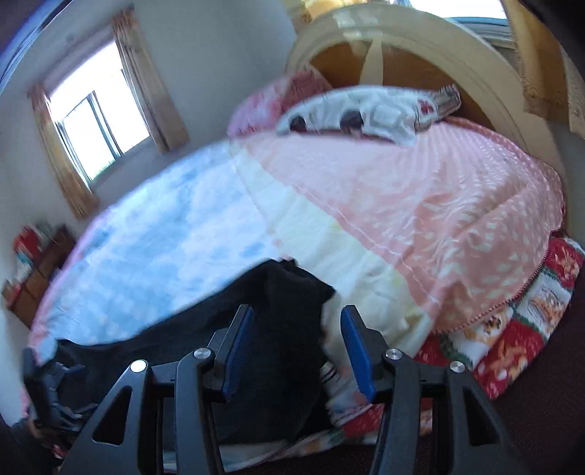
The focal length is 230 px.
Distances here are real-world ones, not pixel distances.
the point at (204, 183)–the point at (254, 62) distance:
201 cm
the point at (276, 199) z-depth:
37 cm
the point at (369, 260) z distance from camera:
16 cm
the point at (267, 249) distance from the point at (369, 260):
12 cm
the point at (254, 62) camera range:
168 cm
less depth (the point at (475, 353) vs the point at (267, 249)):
The point at (475, 353)
